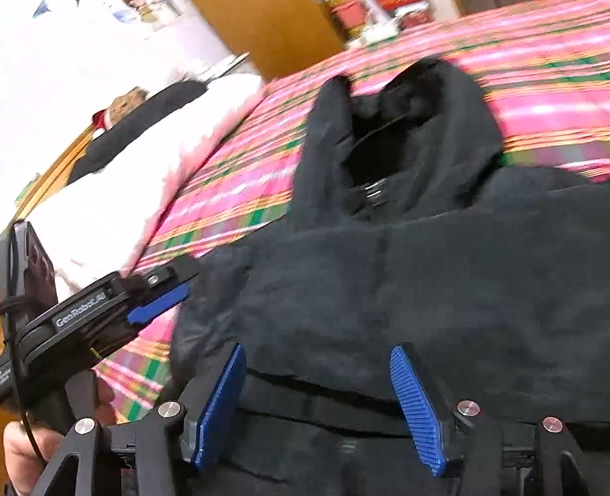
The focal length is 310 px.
Q: Camera distance of the surface at column 246, row 404?
A: about 22.5 centimeters
Q: Tell me how far into the scene the surface at column 256, row 83 sits, measured from the camera.
A: about 100.4 centimeters
Q: Less than 6 centimeters from the camera: is that where the surface at column 98, row 403 is? Reply YES or NO.
A: NO
Q: Depth check: which is nearer the camera, the surface at column 425, row 450 or the surface at column 459, row 197?
A: the surface at column 425, row 450
Q: I'd like to know which is nearer the camera: the surface at column 67, row 177 or the surface at column 162, row 74.
A: the surface at column 67, row 177
Q: what is distance between the surface at column 246, row 404 and the surface at column 459, row 197
A: about 24.5 centimeters
